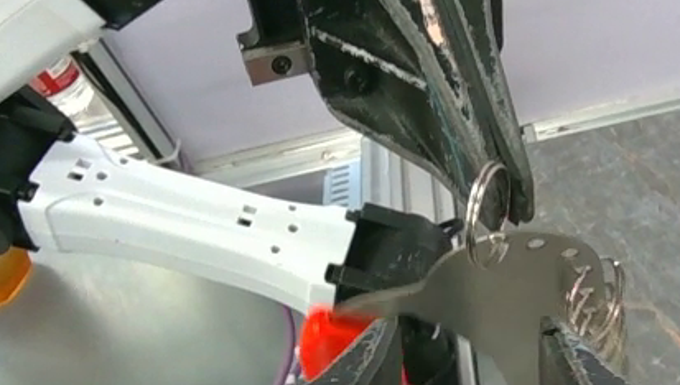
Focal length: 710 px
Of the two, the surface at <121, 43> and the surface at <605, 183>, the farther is the surface at <121, 43>.
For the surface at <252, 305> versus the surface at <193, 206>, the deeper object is the surface at <252, 305>.
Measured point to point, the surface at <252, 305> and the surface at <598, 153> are thirty-five centimetres apart.
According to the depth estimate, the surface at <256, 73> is twenty-two centimetres from the camera.
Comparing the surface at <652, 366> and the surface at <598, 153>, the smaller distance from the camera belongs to the surface at <652, 366>.
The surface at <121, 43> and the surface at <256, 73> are fifty-five centimetres apart.
